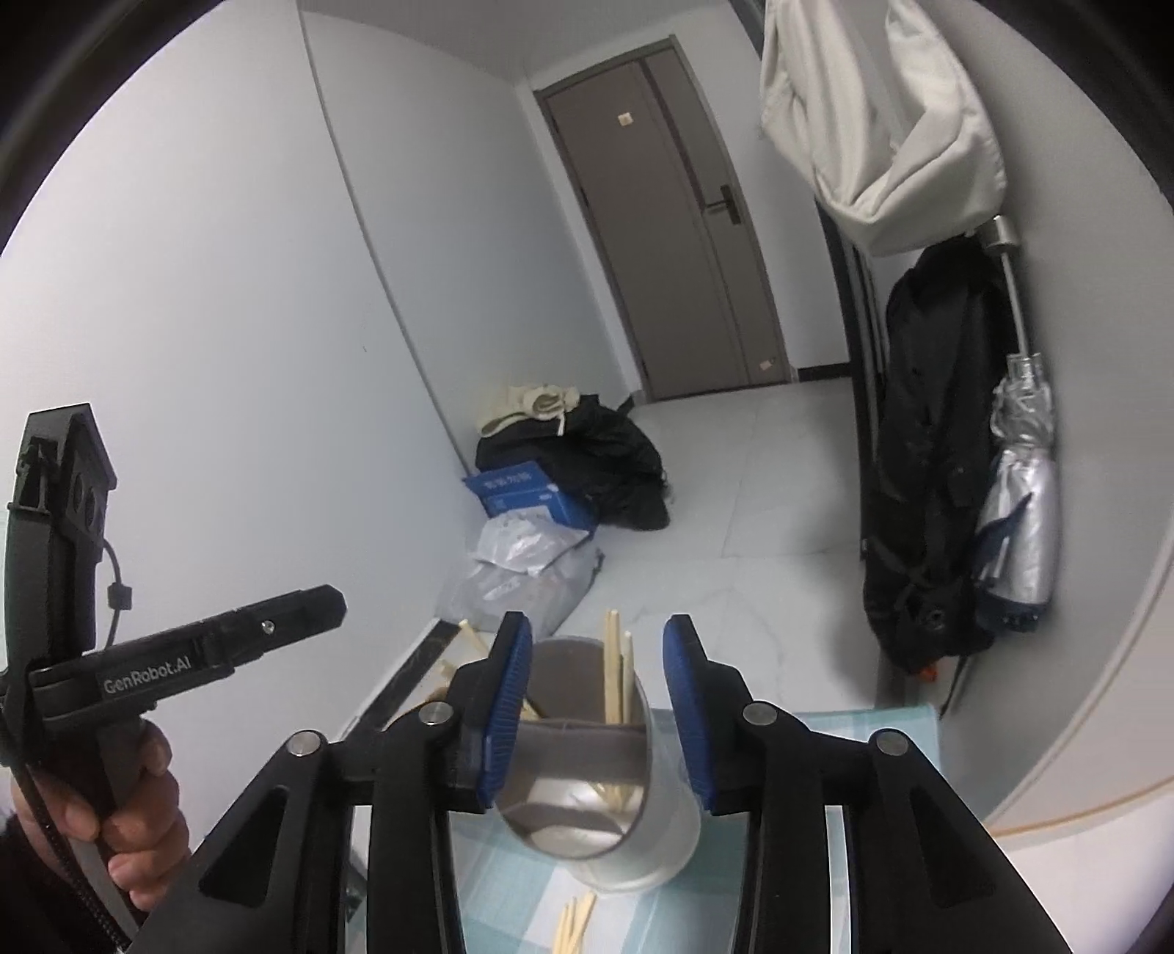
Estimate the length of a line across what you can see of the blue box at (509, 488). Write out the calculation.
Physical span ~ 35.4 cm
Edge pixels: (464, 482), (574, 498)
Apparent span = sqrt((574 - 464)**2 + (498 - 482)**2) = 111 px
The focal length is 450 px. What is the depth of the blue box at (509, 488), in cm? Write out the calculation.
Distance from the camera = focal length * physical span / apparent span = 450 * 35.4 / 111 = 143.5 cm
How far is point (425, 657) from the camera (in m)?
1.19
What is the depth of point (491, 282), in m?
1.57
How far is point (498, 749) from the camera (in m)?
0.08
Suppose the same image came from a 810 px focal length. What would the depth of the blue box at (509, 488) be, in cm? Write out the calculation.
Distance from the camera = focal length * physical span / apparent span = 810 * 35.4 / 111 = 258.3 cm
